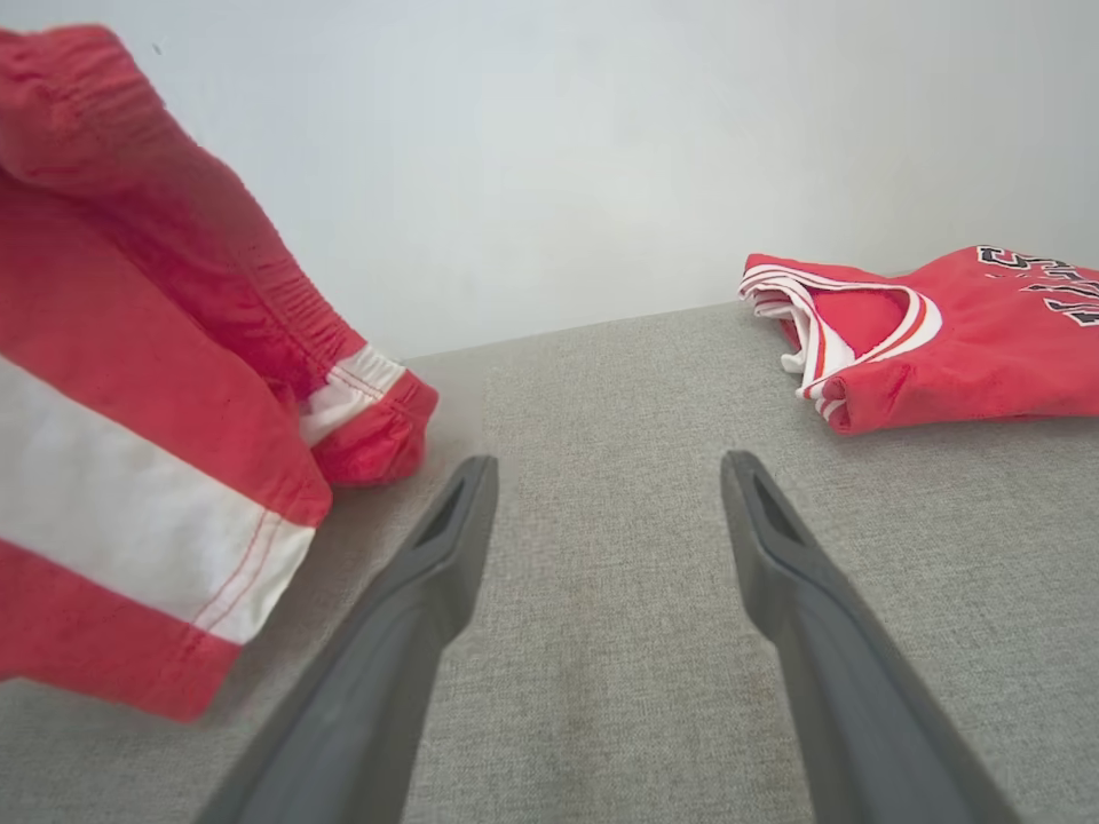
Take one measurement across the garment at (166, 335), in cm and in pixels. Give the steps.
True size ≈ 17.1 cm
Opposite edges: (166, 109), (166, 716)
Size in pixels = 716 − 109 = 607 px
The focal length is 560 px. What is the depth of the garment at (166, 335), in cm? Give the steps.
Distance = focal length × true size ÷ size in pixels = 560 × 17.1 ÷ 607 = 15.8 cm
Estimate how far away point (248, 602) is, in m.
0.174
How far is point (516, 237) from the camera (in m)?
0.522
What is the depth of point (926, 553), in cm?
19.1
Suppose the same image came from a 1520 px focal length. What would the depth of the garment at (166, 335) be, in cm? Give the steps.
Distance = focal length × true size ÷ size in pixels = 1520 × 17.1 ÷ 607 = 42.8 cm
